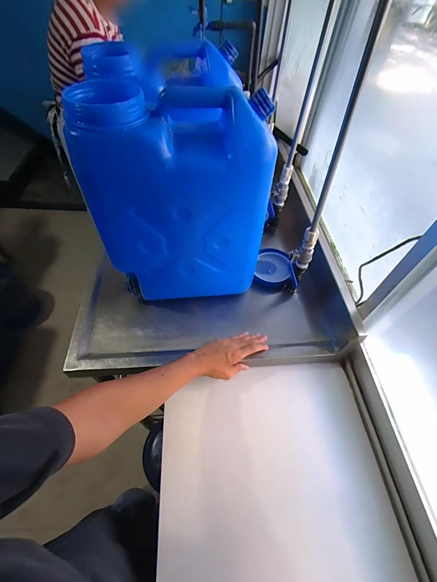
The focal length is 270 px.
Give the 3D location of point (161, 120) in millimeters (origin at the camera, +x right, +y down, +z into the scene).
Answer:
(-88, -263, 410)

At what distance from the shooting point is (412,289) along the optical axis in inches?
18.56

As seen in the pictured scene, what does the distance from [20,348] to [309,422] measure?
63.76 inches

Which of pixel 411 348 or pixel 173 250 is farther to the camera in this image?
pixel 411 348

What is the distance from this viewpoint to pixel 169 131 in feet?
1.364

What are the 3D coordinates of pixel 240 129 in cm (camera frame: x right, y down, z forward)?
(3.3, -24.3, 40.1)

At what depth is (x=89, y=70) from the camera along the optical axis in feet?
1.635

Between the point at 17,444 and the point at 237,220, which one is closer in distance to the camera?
the point at 17,444

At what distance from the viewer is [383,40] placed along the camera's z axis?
5.951 ft

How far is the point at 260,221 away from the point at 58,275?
174.8 centimetres

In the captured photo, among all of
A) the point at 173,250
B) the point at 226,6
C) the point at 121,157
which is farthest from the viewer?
the point at 226,6

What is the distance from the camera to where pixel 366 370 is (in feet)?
1.959

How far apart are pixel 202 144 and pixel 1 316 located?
60.03 inches

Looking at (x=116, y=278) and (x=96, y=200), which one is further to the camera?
(x=116, y=278)

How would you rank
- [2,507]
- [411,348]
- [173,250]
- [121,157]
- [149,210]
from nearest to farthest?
[2,507] → [121,157] → [149,210] → [173,250] → [411,348]

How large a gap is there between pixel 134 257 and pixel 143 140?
22.0cm

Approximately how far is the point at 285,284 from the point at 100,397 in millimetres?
518

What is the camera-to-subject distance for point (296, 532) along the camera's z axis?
464mm

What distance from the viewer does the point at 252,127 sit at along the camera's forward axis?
39.8cm

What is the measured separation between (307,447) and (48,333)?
5.126 feet

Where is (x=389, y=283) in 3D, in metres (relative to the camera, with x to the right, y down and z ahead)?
(0.315, -0.014, 0.491)

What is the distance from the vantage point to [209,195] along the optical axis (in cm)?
44.6

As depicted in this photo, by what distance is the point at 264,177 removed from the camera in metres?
0.442
